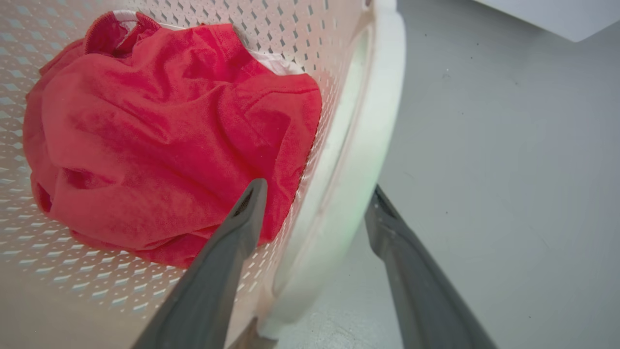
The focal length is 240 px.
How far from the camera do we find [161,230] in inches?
6.60

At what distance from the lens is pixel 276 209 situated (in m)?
0.184

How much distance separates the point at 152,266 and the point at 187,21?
23.2 centimetres

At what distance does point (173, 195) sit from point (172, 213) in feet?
0.042

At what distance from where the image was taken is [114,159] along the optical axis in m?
0.168

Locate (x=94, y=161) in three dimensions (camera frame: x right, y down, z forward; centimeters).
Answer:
(-15.2, -0.7, 16.6)

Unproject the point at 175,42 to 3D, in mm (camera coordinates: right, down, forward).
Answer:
(-119, -115, 211)

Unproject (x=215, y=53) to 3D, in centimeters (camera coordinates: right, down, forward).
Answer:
(-8.5, -10.9, 21.8)

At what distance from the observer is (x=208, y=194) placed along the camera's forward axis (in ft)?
0.592

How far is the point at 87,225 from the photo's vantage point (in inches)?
6.30

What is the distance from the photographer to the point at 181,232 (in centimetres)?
17.4

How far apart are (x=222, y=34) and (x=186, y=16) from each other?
56 millimetres

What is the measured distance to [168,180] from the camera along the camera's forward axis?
17.3 cm

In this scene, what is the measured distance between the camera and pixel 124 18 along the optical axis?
9.11 inches

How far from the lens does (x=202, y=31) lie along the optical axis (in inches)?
8.59

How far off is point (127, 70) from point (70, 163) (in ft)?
0.278
